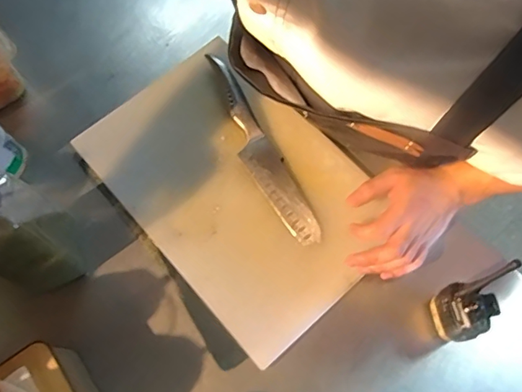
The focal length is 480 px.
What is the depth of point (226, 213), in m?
0.61
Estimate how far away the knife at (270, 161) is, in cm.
64.0
